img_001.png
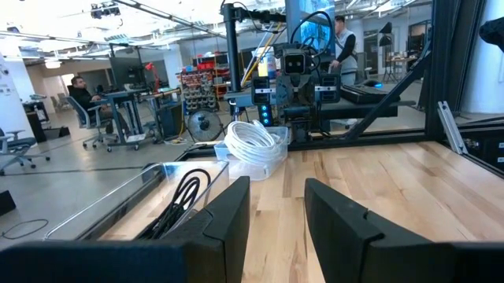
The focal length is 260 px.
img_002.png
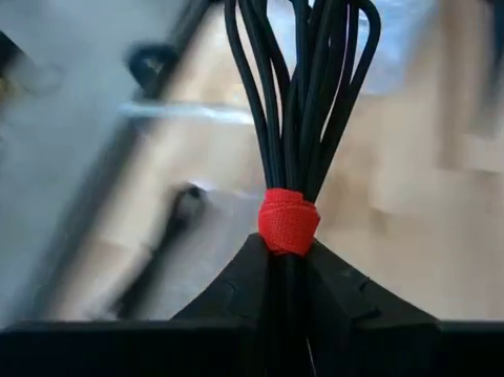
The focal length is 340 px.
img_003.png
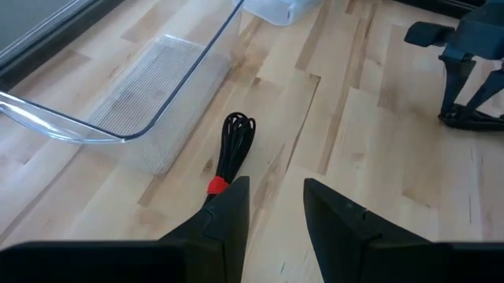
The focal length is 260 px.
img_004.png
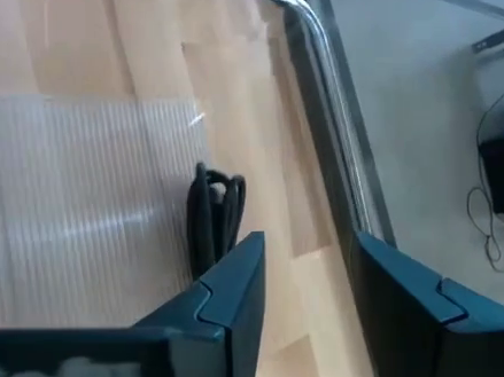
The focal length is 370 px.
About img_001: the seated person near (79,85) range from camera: 360 centimetres
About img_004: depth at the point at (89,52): 22 centimetres
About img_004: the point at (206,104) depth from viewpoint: 26 centimetres
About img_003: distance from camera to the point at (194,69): 23 centimetres
